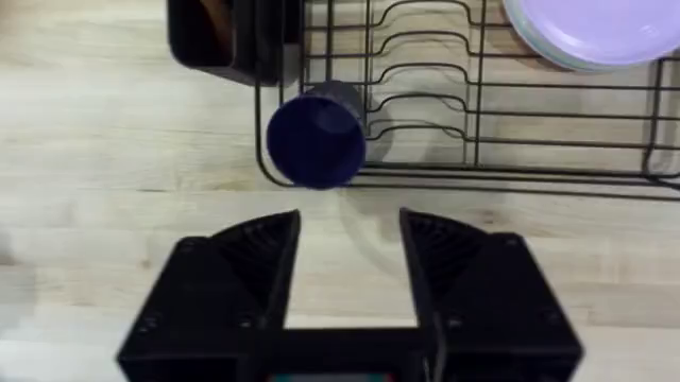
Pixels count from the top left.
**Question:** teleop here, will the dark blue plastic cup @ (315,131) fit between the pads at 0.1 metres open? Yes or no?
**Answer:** yes

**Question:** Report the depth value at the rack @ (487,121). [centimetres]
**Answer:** 38.7 centimetres

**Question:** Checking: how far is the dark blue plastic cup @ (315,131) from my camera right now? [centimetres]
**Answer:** 37.6 centimetres

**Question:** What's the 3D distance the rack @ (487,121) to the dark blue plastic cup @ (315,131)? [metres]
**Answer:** 0.171 metres

